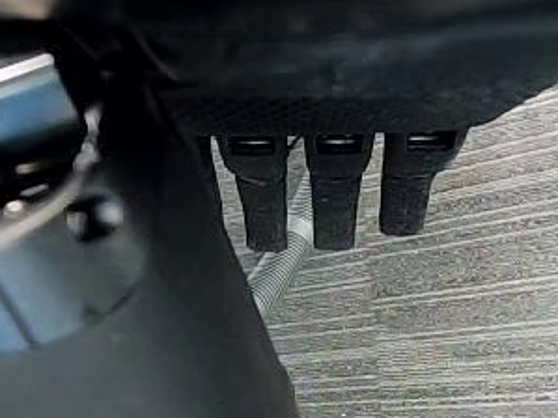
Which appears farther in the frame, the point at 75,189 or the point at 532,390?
the point at 532,390

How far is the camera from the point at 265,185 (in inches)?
6.17

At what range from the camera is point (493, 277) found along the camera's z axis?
1.969 ft

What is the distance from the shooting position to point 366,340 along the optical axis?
64.8 centimetres

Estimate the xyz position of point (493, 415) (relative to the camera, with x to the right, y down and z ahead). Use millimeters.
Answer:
(225, 217, 564)

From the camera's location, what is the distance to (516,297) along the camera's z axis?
584mm

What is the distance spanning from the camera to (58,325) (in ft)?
0.198

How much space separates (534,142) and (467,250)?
135 mm

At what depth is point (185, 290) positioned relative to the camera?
2.76 inches

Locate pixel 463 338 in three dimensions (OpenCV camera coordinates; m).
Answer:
(0.201, 0.142, 0.598)

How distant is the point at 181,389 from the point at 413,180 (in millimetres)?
99

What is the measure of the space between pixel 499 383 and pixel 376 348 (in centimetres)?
14.0

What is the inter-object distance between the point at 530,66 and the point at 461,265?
23.06 inches

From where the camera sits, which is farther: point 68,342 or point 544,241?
point 544,241

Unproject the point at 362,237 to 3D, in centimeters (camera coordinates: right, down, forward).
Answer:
(10.0, 3.7, 68.2)

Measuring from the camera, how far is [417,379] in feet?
1.999

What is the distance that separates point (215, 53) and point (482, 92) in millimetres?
35

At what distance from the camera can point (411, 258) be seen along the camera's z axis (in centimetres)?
64.8

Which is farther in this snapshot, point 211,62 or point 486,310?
point 486,310

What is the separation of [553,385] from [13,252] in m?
0.602

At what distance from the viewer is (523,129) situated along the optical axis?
628 millimetres
